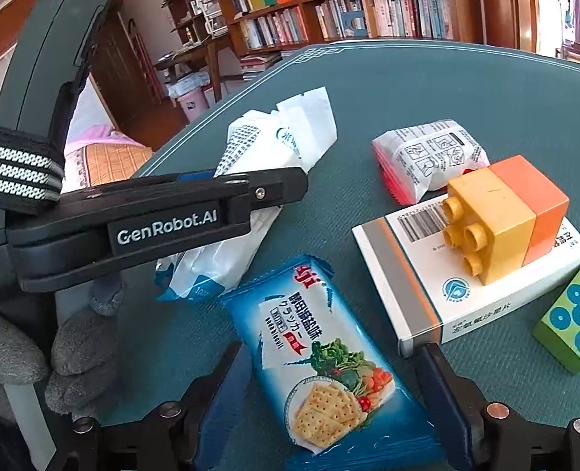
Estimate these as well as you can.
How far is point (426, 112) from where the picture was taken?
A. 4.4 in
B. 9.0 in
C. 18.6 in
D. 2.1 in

B

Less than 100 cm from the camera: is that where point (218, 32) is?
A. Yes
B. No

B

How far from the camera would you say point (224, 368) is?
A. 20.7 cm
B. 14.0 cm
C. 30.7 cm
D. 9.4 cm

D

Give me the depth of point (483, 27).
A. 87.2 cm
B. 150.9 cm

A

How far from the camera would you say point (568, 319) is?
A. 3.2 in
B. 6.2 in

A

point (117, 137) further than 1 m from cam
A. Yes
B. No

A

